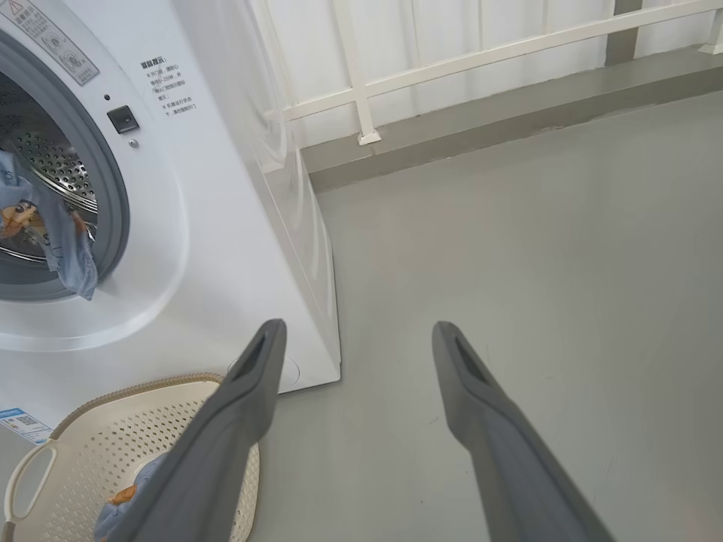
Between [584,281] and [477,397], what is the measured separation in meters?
0.650

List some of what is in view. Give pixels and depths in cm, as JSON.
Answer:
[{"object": "white railing", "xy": [471, 63], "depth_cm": 103.7}, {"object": "basket", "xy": [93, 451], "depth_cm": 50.2}]

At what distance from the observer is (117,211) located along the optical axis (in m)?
0.373

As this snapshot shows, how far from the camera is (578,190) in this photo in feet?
2.703

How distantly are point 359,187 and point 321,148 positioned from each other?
0.185 m

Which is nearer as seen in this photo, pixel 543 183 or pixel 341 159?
pixel 543 183

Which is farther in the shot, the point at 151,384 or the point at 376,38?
the point at 376,38

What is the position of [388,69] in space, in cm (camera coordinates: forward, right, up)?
(106.0, 7.8, 57.8)

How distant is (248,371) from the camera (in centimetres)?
7.9

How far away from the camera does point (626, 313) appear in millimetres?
559

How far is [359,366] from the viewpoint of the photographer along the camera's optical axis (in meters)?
0.599

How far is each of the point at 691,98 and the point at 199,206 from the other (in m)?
1.310

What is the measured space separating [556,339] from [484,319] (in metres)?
0.107

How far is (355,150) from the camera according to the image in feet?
3.593

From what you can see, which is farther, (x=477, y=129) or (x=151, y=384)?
(x=477, y=129)

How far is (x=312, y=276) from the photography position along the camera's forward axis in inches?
20.45

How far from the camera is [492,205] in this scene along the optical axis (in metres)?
0.856

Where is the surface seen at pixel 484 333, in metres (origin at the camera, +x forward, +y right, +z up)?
(0.593, 0.193, -0.099)
